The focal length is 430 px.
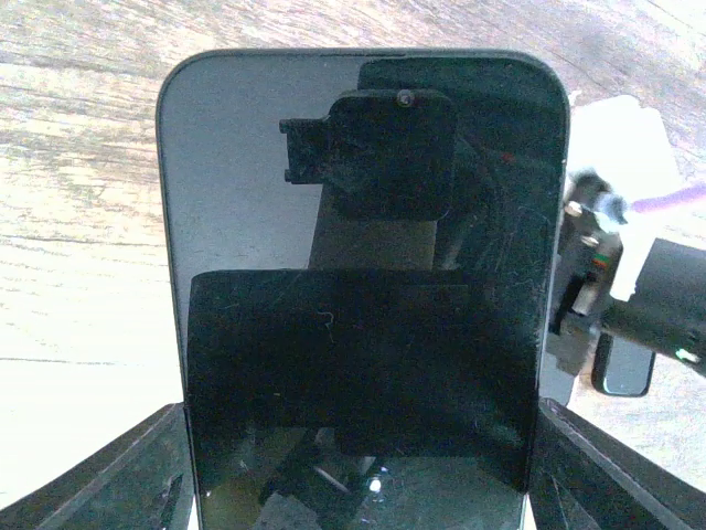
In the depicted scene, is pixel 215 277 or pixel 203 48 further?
pixel 203 48

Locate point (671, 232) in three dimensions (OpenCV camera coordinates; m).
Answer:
(0.325, -0.038, 0.442)

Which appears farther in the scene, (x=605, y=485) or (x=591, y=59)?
(x=591, y=59)

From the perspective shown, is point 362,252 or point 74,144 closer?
point 362,252

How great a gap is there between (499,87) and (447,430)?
0.064 meters

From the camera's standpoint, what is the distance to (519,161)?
0.243ft

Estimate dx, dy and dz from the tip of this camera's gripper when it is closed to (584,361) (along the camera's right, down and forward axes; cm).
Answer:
(11.8, 1.4, 12.9)

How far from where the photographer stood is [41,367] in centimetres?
21.0

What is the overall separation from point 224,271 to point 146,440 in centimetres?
3.2

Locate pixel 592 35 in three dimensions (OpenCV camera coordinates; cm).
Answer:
(20.5, -20.2, 37.1)

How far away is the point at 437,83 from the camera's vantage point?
0.071 metres

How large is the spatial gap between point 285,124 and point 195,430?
0.203 ft

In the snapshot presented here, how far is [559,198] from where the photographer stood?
0.076m

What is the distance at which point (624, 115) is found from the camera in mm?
174

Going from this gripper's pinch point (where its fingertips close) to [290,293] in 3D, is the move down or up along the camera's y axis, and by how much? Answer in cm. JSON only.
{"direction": "up", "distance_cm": 3.0}

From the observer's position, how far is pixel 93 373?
220 mm

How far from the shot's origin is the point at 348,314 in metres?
0.080

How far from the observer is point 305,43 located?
0.849ft

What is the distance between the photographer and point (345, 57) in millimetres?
70

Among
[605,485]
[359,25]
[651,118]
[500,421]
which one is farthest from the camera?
[359,25]

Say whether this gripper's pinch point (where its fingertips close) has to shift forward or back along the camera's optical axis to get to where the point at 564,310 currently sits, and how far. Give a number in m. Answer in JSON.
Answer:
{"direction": "forward", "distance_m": 0.122}

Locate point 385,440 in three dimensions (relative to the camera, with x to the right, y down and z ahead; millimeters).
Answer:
(6, 34, 86)

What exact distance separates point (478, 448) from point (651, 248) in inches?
7.26

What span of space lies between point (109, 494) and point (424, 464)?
5.6 centimetres

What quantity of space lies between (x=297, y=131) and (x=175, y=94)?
0.069 ft

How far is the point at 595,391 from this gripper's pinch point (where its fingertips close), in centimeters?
38.7

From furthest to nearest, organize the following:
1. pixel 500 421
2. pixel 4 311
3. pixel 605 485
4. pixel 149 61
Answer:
1. pixel 149 61
2. pixel 4 311
3. pixel 500 421
4. pixel 605 485
